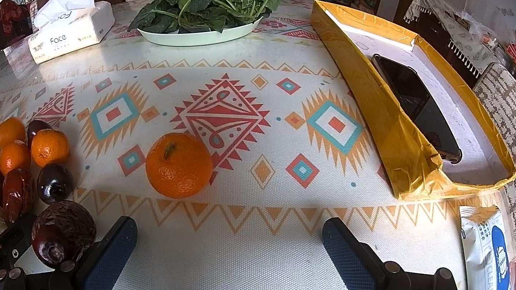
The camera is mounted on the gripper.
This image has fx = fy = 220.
**Report the depth value at the phone at [414, 98].
[a] 39mm
[b] 171mm
[c] 82mm
[d] 357mm**
b

**How far should the jaws open to grab the orange at [178, 162]?
[a] 35mm
[b] 62mm
[c] 20mm
[d] 109mm**
a

**camera to the orange at [178, 162] distance pls
[a] 214mm
[b] 25mm
[c] 51mm
[d] 104mm**
d

